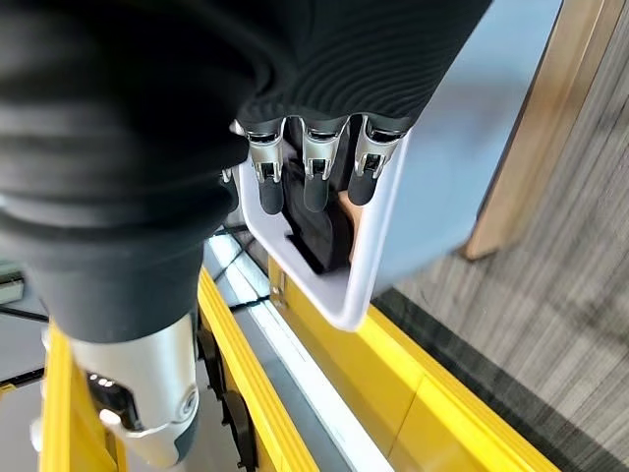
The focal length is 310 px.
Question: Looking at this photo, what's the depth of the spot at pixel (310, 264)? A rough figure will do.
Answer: 50 cm

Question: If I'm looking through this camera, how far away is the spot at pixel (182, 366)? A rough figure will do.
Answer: 7 cm

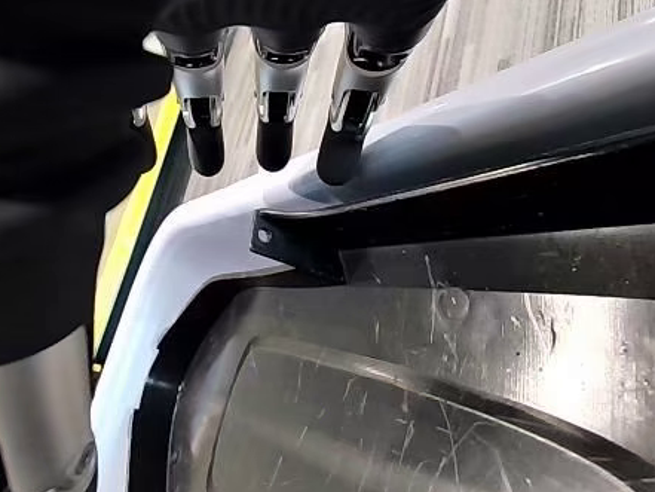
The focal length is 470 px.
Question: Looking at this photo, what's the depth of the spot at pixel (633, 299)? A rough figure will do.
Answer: 13 cm

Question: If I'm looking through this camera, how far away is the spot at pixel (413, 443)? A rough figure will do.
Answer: 15 cm

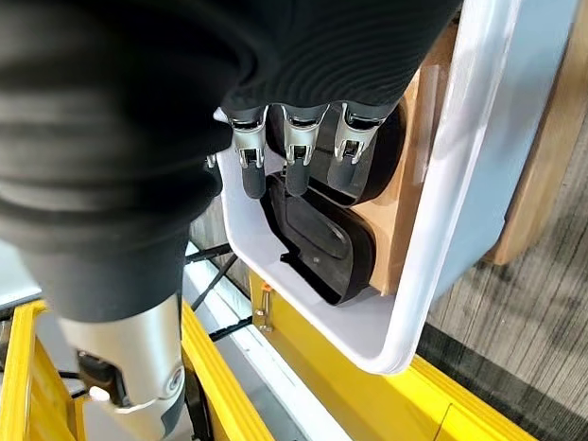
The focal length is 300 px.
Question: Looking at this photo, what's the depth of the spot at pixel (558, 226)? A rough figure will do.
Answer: 50 cm

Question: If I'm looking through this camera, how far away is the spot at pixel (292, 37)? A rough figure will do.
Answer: 5 cm

